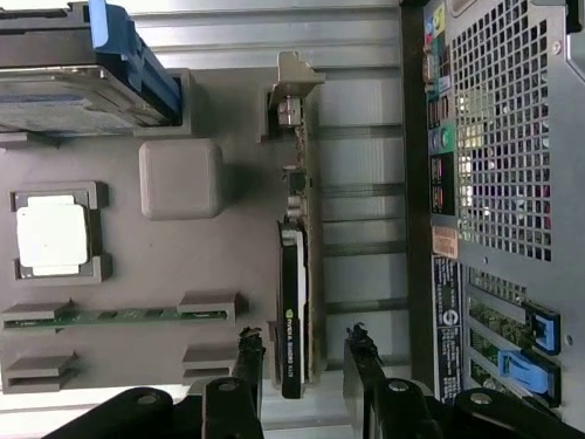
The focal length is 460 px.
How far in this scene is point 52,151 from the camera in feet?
0.965

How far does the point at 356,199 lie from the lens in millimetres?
316

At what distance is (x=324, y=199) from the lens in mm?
315

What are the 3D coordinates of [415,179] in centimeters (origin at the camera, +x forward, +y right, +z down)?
(30.0, 8.0, -2.6)

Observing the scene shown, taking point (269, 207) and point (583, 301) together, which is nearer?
point (583, 301)

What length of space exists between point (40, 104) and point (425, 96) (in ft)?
0.722

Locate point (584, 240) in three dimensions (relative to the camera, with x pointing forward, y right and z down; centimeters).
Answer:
(15.7, 9.9, 0.7)

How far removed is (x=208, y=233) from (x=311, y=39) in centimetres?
14.7

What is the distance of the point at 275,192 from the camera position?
306 mm

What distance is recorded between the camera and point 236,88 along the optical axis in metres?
0.300

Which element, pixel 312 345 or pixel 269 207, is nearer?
pixel 312 345

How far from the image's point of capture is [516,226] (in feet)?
0.655

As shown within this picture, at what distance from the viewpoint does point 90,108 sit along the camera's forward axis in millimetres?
208

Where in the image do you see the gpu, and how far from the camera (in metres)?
(293,278), 0.233 metres

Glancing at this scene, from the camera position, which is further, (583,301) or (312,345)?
(312,345)

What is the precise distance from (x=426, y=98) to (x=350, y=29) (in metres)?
0.070

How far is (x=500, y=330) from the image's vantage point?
24.5 centimetres

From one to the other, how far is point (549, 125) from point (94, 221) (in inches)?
10.10
